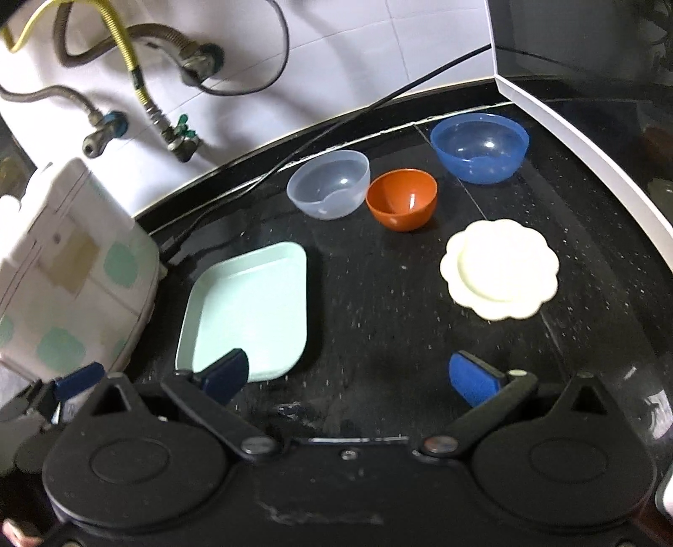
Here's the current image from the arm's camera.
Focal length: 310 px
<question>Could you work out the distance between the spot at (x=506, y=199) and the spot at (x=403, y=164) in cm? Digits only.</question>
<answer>13.1</answer>
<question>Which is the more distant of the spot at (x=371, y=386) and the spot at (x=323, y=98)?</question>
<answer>spot at (x=323, y=98)</answer>
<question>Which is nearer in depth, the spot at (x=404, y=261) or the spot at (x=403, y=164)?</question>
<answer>spot at (x=404, y=261)</answer>
